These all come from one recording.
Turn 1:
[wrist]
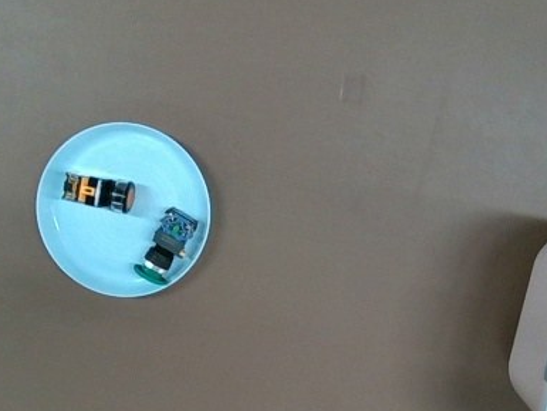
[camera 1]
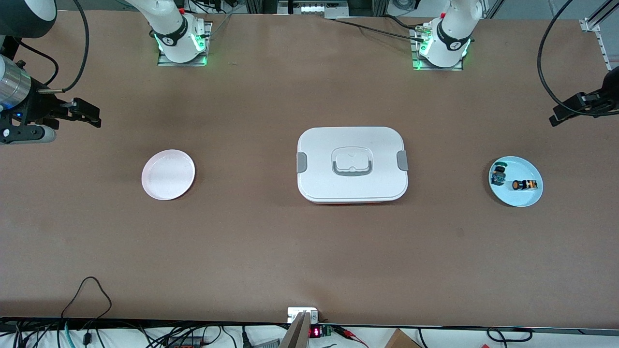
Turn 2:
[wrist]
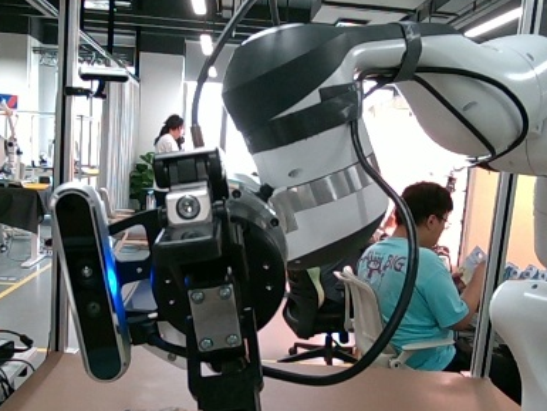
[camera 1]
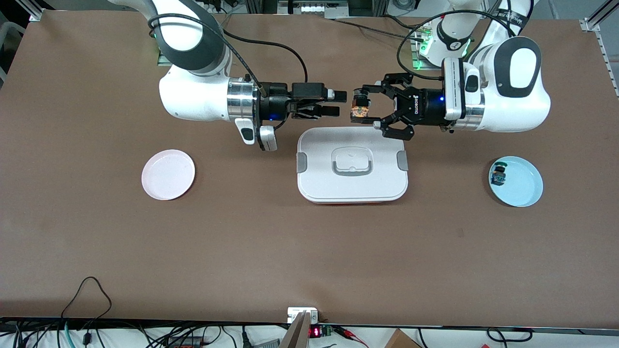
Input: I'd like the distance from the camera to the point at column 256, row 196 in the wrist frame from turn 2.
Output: 0.377 m.
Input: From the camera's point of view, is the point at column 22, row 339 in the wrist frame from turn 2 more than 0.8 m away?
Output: Yes.
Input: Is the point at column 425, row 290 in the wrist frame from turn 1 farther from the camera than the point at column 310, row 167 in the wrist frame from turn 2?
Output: Yes.
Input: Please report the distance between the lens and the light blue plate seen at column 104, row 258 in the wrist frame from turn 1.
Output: 0.598 m.
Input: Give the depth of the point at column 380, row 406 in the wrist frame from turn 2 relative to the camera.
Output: 1.297 m.
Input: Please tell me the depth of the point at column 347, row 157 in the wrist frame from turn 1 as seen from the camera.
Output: 0.594 m.
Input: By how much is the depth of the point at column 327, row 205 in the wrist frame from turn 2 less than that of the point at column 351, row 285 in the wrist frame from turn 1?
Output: 0.177 m.
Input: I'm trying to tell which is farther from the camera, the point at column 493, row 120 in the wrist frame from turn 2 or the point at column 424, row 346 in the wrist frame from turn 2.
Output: The point at column 424, row 346 in the wrist frame from turn 2.
